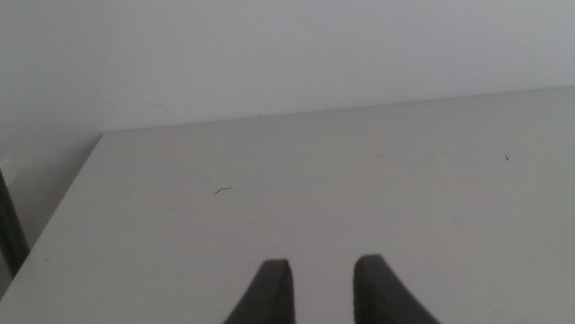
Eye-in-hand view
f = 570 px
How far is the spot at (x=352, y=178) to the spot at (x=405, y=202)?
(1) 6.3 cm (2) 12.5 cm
(1)
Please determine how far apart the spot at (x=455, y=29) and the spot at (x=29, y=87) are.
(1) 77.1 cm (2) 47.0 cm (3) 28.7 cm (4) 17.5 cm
(2)
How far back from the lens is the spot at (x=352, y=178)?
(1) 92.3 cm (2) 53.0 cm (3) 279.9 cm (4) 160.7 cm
(2)
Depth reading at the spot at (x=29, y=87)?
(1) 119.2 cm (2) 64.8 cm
(2)
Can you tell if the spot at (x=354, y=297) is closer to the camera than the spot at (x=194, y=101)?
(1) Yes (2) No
(1)
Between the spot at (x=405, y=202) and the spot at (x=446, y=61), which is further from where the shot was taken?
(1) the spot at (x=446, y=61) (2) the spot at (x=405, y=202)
(1)
